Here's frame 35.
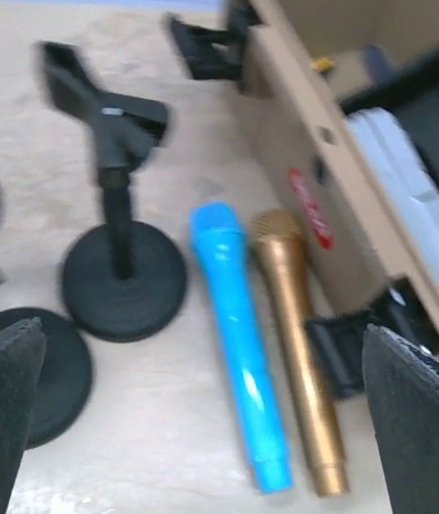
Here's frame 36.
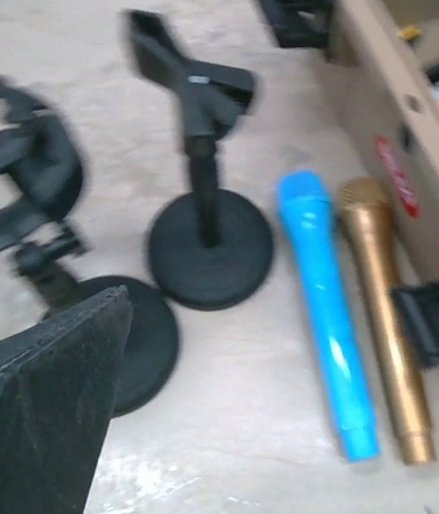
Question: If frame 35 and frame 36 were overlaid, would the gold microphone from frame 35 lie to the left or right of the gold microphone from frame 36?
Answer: left

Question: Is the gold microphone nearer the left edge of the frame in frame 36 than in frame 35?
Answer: no

